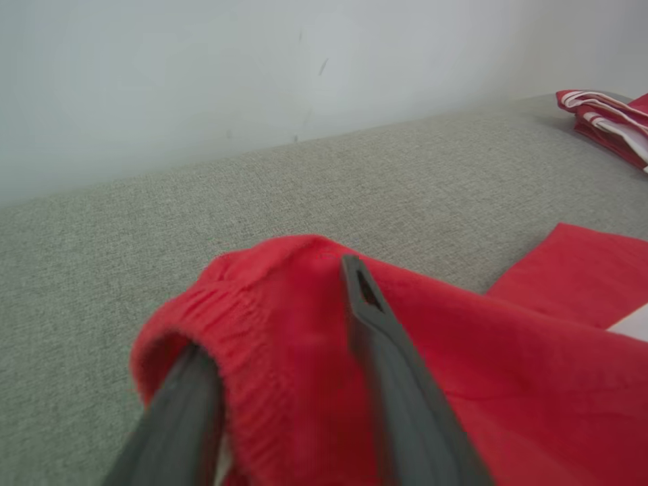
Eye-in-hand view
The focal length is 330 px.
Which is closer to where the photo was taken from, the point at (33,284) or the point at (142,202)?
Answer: point at (33,284)
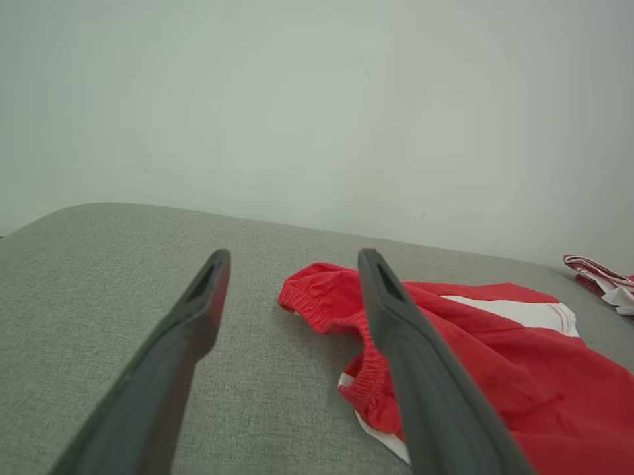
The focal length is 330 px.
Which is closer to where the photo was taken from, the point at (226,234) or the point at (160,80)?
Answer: point at (226,234)
